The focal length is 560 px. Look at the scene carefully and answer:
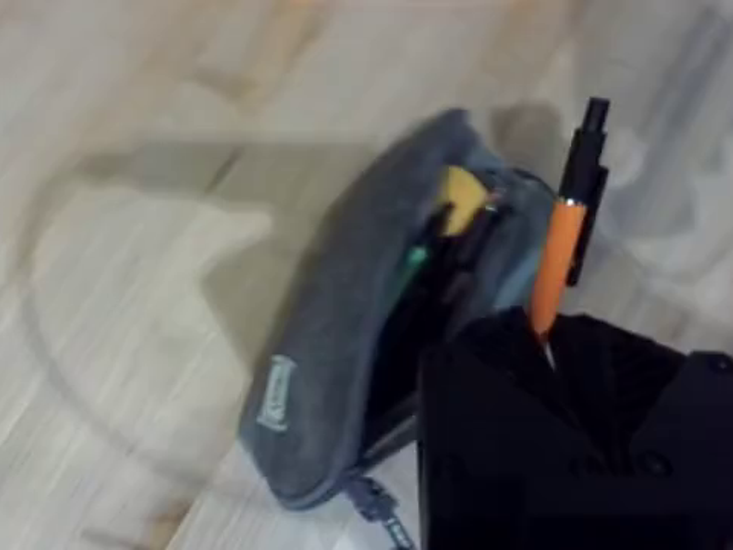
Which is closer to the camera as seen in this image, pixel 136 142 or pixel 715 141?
pixel 136 142

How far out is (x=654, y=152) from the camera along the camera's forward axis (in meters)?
0.398

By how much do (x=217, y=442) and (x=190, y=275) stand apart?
100 mm

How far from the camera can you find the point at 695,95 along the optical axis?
15.89 inches

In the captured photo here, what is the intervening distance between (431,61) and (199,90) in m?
0.145

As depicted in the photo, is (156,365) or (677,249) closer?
(156,365)

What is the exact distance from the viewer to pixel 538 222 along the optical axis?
0.314m

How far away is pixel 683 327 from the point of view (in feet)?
1.339

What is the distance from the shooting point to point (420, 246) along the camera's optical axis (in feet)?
1.057

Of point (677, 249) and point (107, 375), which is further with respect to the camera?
point (677, 249)

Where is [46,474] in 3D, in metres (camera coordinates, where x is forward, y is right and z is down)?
(0.320, -0.176, 0.110)

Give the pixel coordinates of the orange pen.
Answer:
(561, 251)

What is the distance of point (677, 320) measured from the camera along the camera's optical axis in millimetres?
407

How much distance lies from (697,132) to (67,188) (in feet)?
1.399

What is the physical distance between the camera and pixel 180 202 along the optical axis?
0.330m

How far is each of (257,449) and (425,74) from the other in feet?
0.824

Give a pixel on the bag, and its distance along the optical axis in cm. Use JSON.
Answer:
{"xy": [359, 320], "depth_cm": 26.8}

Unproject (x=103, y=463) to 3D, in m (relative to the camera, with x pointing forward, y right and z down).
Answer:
(0.326, -0.148, 0.107)

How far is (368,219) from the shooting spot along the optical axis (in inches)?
11.62
